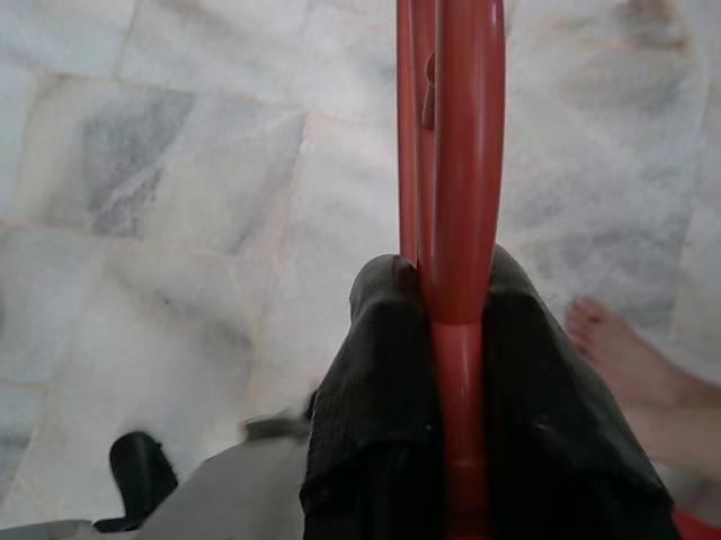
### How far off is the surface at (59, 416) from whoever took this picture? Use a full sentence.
In this image, the depth of the surface at (59, 416) is roughly 0.64 metres.

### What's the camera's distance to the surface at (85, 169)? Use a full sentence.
The depth at the surface at (85, 169) is 0.69 metres.

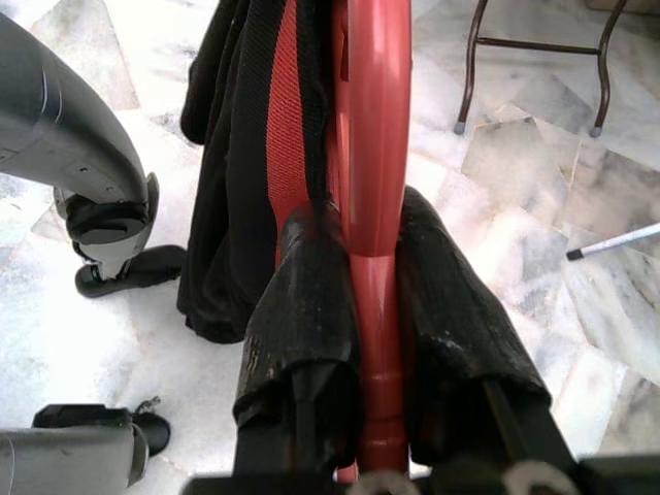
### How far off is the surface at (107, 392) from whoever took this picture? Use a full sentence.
In this image, the depth of the surface at (107, 392) is roughly 0.69 metres.

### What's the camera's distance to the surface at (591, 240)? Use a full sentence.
The depth at the surface at (591, 240) is 1.07 metres.

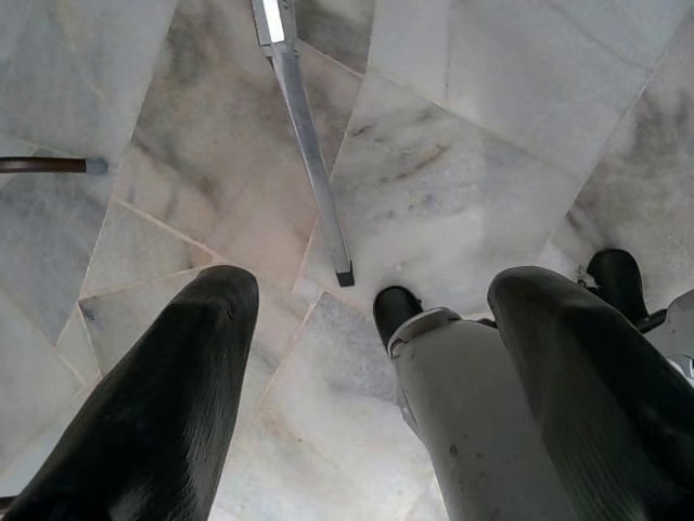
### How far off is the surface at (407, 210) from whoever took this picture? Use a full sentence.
In this image, the depth of the surface at (407, 210) is roughly 0.64 metres.

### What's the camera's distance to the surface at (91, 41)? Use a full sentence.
The depth at the surface at (91, 41) is 0.66 metres.

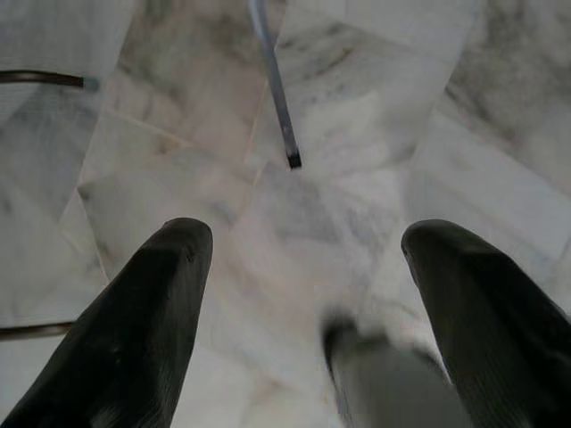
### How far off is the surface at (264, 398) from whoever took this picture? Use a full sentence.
In this image, the depth of the surface at (264, 398) is roughly 0.63 metres.

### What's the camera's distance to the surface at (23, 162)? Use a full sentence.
The depth at the surface at (23, 162) is 0.73 metres.

